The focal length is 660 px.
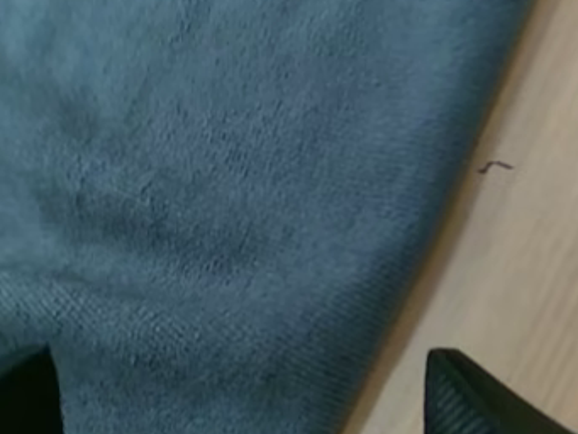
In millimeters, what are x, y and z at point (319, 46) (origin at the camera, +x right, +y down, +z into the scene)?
(10, -57, 219)

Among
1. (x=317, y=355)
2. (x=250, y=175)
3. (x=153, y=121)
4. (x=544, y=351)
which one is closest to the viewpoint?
(x=544, y=351)

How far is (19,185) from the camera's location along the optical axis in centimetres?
26.7

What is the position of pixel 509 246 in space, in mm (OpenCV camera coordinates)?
(62, 8, 182)

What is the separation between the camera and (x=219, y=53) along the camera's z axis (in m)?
0.24

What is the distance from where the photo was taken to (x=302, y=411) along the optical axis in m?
0.19

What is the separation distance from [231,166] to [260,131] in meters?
0.02

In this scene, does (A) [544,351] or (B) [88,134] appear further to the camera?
(B) [88,134]

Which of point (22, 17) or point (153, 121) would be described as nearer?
point (153, 121)

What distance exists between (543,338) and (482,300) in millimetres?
19

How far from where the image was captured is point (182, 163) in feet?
0.77

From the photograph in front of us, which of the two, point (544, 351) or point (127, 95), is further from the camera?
point (127, 95)

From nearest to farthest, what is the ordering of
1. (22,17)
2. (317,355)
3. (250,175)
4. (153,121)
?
1. (317,355)
2. (250,175)
3. (153,121)
4. (22,17)

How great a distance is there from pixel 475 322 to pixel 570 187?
0.05 m

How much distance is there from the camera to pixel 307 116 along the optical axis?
8.47 inches

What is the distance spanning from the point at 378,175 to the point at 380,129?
1.5 centimetres

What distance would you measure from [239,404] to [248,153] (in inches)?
3.19

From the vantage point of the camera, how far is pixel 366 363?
0.618 feet

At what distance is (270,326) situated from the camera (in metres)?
0.20

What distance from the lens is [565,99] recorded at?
18.4 cm

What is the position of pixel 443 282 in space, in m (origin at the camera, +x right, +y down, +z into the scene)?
(0.045, 0.019, 0.188)

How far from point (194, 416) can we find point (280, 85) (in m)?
0.11

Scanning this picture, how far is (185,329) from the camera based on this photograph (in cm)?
21.7
